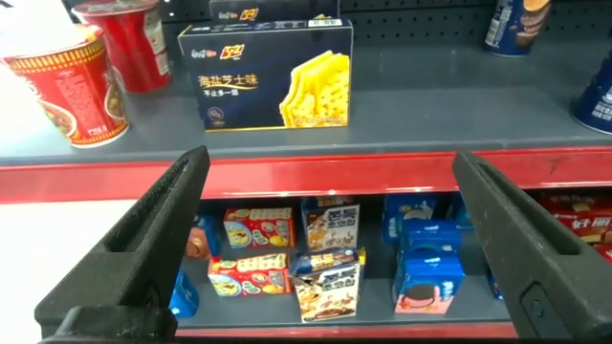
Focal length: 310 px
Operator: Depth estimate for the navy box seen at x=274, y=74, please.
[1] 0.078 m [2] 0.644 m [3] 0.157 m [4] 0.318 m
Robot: 4
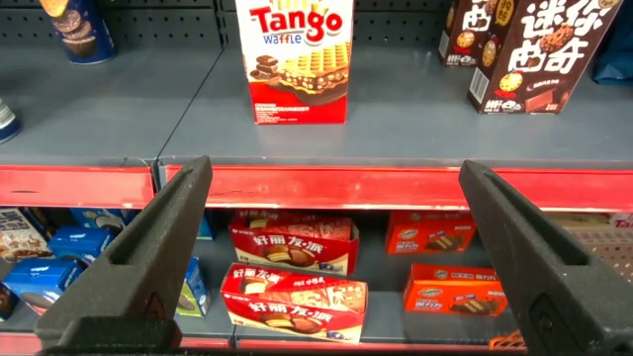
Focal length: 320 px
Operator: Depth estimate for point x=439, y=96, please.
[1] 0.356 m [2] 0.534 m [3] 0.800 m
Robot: 1
